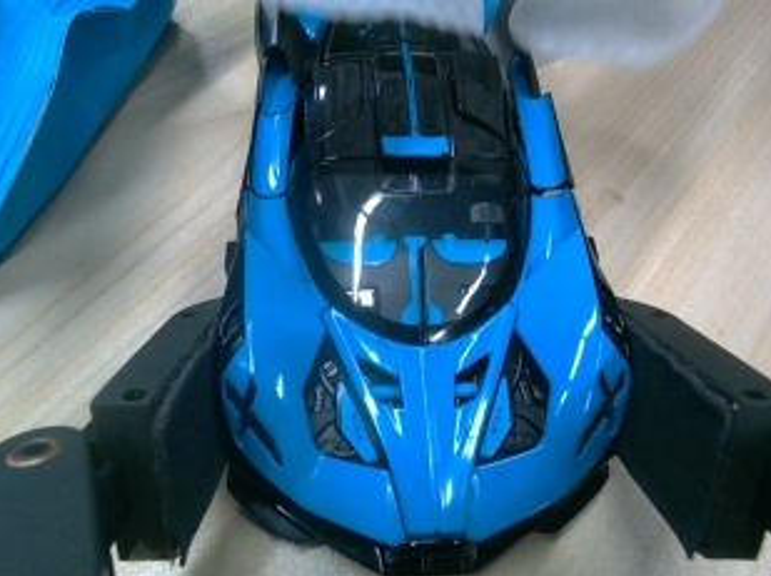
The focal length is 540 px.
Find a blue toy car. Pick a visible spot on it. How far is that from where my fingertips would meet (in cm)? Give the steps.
Where the fingertips would meet: at (411, 335), depth ≈ 11.4 cm
Blue toy car: at (425, 342), depth ≈ 8.8 cm
Forward = object depth − fingertip depth = 8.8 − 11.4 = -2.6 cm
Right of the fingertips ≈ 0.0 cm
Down from the fingertips ≈ 0.0 cm
Distance = √(forward² + right² + down²) = √((-2.6)² + 0.0² + 0.0²) = 2.6 cm
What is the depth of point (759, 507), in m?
0.064
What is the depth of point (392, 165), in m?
0.095
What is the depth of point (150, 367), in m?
0.067
